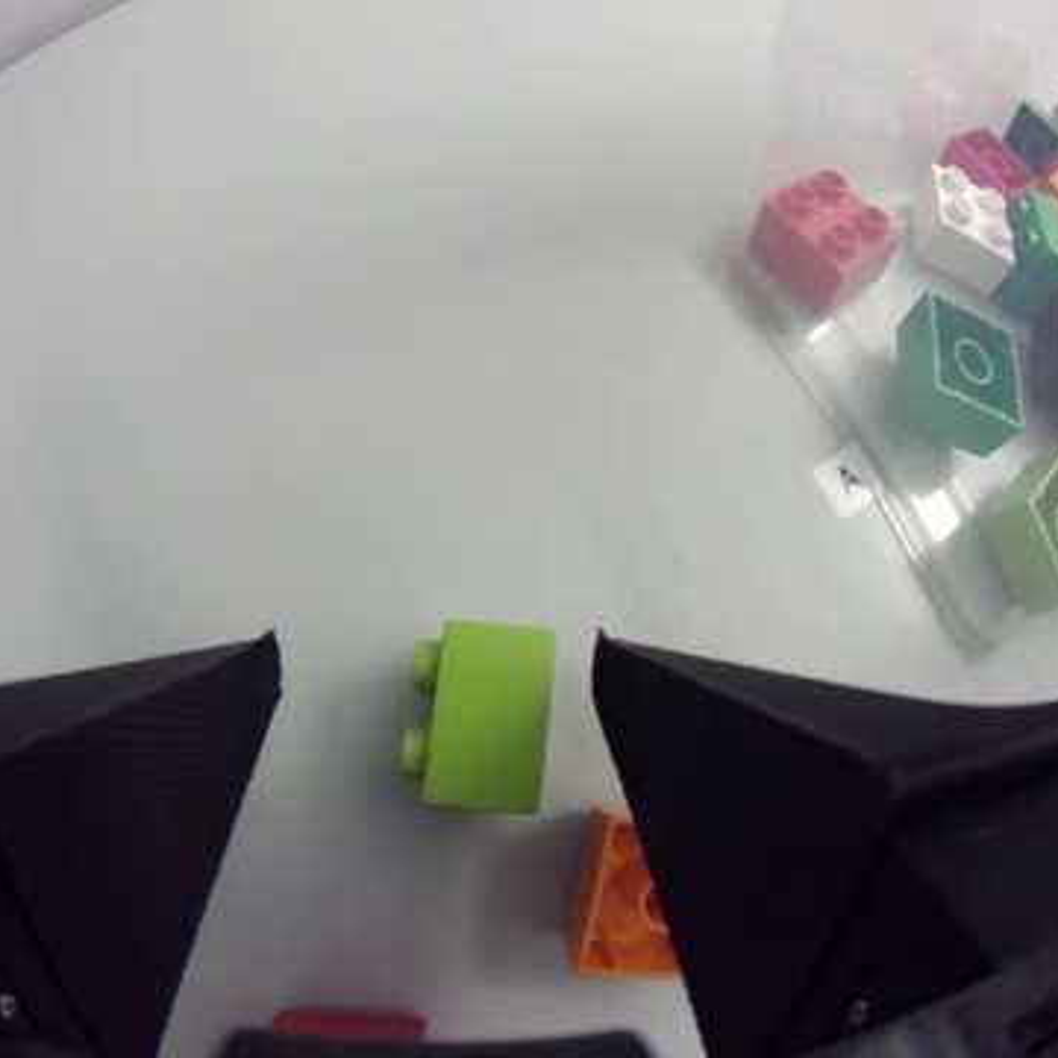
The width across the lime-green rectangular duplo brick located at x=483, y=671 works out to 1.9 cm.
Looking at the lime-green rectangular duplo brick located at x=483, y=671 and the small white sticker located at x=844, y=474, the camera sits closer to the lime-green rectangular duplo brick.
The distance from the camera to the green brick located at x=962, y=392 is 12.7 cm.
